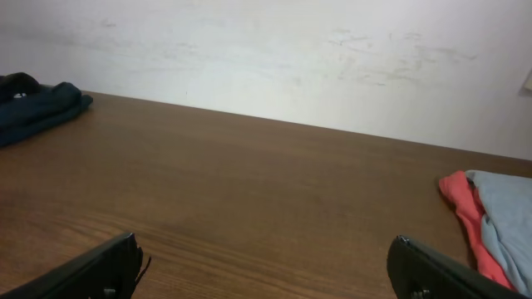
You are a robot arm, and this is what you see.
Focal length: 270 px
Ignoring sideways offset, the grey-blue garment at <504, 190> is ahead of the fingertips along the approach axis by 25.1 centimetres.
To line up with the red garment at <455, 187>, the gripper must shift right.
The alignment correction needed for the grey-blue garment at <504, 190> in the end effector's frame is 34.0 centimetres to the right and 14.0 centimetres down.
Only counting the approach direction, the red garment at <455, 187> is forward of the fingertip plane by 26.9 centimetres.
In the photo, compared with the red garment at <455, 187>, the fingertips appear lower.
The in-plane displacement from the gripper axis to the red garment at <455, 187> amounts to 28.4 centimetres to the right and 14.7 centimetres down.
